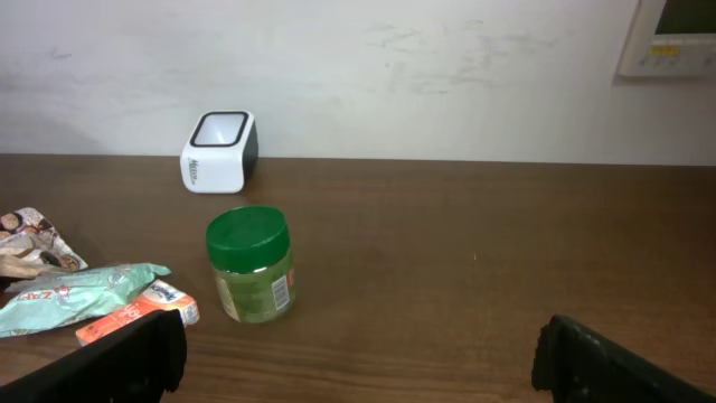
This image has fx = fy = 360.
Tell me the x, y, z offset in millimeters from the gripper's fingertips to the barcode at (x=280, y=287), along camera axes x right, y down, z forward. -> (-62, 38, 209)
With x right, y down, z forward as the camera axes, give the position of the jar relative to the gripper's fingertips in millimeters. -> (-85, -8, 195)
